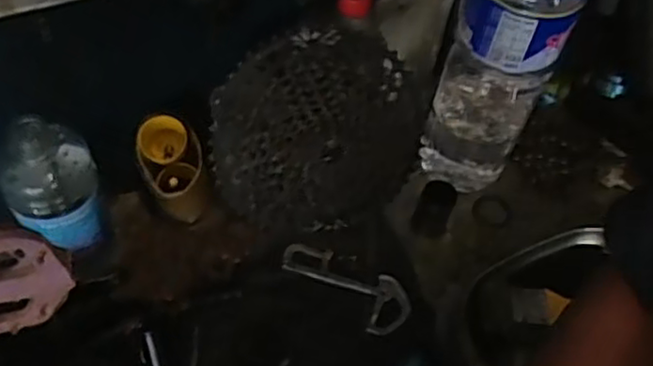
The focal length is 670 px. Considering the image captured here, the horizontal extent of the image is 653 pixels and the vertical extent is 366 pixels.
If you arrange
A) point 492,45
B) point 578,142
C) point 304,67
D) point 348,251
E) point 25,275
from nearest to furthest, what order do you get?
point 25,275
point 492,45
point 304,67
point 348,251
point 578,142

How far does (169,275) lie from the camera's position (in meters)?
0.594

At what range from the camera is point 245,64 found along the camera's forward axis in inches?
22.18

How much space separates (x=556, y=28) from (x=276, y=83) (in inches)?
9.07

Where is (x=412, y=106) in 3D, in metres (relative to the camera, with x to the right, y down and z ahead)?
(0.080, -0.071, 0.624)

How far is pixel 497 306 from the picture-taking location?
23.33 inches

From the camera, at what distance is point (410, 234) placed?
66.4 cm

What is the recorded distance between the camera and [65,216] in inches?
21.10

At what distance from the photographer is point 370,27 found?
592 mm

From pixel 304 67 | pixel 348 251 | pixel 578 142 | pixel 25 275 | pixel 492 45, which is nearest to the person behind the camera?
pixel 25 275

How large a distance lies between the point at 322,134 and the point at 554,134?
0.300 m

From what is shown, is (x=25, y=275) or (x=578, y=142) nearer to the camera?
(x=25, y=275)

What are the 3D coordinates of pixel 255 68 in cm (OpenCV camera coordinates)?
(-6.0, -9.7, 56.7)

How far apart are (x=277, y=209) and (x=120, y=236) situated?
14.8 cm

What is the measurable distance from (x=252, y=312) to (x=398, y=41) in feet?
1.046

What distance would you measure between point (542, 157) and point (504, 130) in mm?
67

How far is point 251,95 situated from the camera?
1.882 ft

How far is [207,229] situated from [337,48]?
21.1cm

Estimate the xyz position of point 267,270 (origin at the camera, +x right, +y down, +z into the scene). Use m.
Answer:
(-0.054, 0.080, 0.613)

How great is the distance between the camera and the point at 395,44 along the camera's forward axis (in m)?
0.702

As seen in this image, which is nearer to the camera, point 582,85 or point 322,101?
point 322,101

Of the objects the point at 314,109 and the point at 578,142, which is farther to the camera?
the point at 578,142

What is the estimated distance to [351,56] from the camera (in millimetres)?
587
